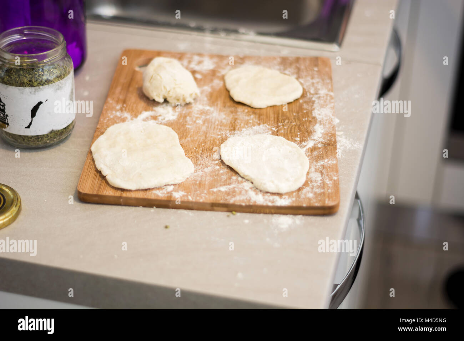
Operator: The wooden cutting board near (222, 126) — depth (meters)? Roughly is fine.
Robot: 0.84 m.
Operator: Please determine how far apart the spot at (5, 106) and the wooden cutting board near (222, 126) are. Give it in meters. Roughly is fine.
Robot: 0.25 m.
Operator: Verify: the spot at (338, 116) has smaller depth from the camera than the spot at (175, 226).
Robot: No.
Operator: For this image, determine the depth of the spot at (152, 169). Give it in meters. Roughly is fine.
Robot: 0.76 m.
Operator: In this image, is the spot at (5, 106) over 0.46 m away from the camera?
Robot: Yes.
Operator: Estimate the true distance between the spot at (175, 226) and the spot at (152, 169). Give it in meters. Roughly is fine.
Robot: 0.08 m.
